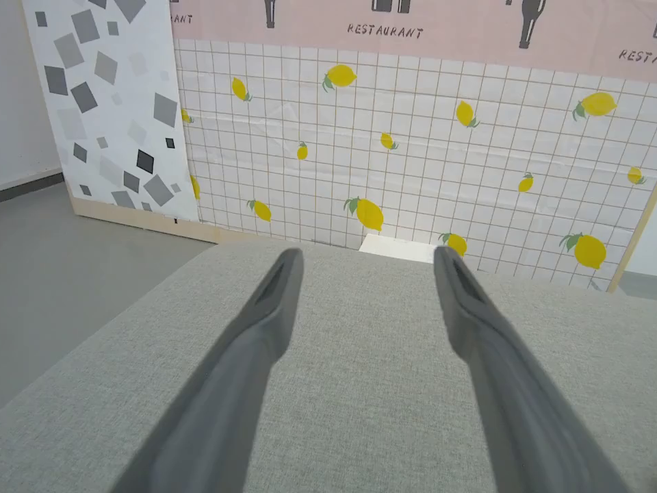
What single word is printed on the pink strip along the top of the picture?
Restaurant
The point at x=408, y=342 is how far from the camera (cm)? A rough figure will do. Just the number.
30
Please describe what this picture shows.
Two dark gripper fingers extend over an empty grey textured surface, behind which stands a partition decorated with a grid, yellow lemons, a pink strip and a panel of scattered grey squares.
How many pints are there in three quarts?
Six pints
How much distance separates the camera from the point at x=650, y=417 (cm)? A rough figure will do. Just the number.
23
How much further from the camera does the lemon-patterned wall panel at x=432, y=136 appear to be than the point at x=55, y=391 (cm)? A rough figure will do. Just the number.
53
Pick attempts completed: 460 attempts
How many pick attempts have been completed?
460 attempts
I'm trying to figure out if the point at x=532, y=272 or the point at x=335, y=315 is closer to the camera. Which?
point at x=335, y=315
